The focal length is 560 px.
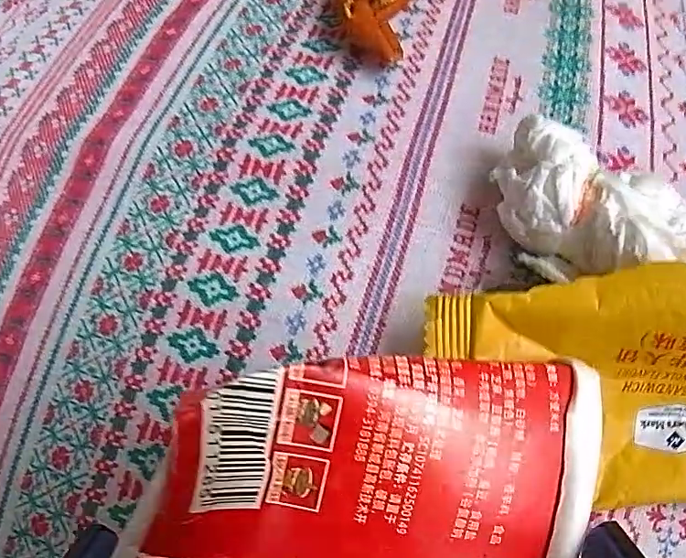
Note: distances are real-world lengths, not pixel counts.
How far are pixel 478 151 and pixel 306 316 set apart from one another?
0.078 metres

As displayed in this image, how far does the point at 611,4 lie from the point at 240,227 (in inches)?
7.26

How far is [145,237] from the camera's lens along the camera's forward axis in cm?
17.9

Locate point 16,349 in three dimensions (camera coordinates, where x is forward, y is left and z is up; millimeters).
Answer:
(168, 111, -20)

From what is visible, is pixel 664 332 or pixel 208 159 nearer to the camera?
pixel 664 332

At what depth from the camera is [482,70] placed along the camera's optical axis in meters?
0.197

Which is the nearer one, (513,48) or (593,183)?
(593,183)

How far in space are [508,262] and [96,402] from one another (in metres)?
0.132

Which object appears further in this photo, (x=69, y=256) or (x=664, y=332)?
(x=69, y=256)

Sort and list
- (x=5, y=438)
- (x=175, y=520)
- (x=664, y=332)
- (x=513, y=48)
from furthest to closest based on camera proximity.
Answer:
1. (x=513, y=48)
2. (x=5, y=438)
3. (x=664, y=332)
4. (x=175, y=520)

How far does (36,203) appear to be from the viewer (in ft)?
0.629

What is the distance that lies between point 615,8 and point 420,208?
139mm

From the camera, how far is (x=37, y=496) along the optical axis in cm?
14.6

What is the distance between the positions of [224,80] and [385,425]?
16.0cm

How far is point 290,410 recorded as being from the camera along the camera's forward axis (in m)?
0.094

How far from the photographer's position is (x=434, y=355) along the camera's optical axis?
134 mm

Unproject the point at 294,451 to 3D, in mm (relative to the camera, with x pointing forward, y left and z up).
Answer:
(91, 8, -29)

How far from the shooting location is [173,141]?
193 millimetres

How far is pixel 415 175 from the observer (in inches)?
6.99

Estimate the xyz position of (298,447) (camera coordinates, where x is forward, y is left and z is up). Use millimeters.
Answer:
(92, 8, -28)

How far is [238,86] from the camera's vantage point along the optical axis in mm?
203

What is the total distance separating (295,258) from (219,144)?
0.053 m

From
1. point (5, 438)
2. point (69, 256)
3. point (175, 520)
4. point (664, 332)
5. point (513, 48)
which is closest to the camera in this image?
point (175, 520)
